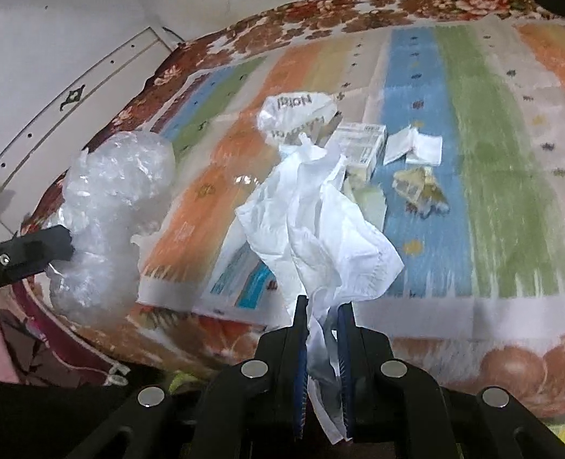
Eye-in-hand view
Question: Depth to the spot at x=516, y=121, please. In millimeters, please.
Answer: Around 381 millimeters.

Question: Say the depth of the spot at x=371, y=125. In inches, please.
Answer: Around 18 inches.

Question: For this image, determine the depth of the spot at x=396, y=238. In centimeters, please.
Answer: Around 33 centimeters.

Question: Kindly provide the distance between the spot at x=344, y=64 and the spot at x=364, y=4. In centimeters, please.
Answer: Around 49 centimeters.

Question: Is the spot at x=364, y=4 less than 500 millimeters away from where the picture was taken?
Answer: No.

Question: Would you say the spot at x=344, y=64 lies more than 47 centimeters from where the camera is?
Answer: Yes.

